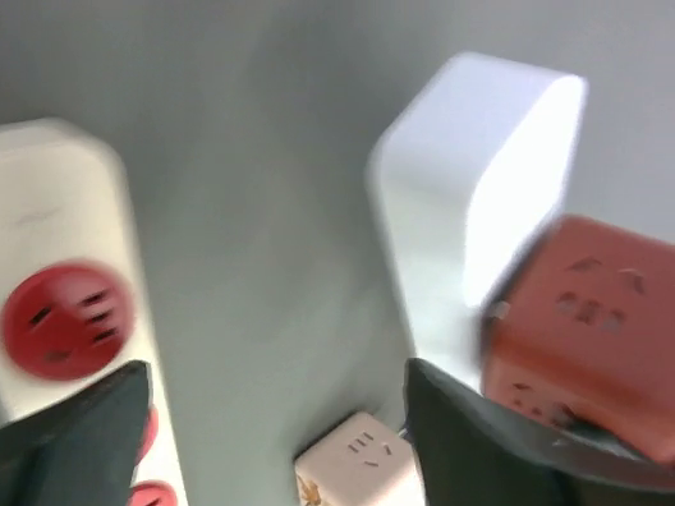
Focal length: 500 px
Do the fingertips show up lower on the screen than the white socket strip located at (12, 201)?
Yes.

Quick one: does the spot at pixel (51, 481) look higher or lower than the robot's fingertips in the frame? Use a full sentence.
The spot at pixel (51, 481) is lower in the frame.

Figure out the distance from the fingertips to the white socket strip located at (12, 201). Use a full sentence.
From the fingertips, the distance to the white socket strip located at (12, 201) comes to 83 millimeters.

